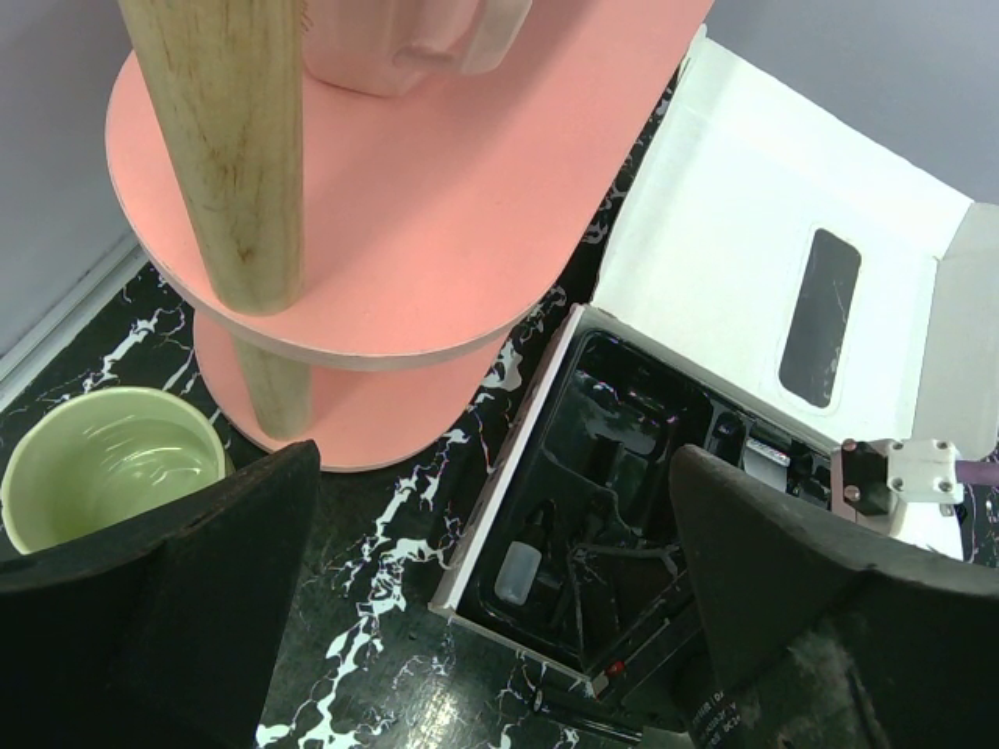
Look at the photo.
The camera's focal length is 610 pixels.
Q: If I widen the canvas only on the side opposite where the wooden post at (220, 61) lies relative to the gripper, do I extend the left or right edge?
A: right
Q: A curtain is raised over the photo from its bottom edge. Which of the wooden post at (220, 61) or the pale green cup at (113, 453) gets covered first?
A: the pale green cup
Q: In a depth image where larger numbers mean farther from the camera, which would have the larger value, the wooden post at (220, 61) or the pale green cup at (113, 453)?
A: the pale green cup
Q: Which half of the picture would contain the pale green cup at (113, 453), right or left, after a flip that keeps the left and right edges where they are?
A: left
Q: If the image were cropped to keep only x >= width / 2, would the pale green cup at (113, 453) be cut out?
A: yes
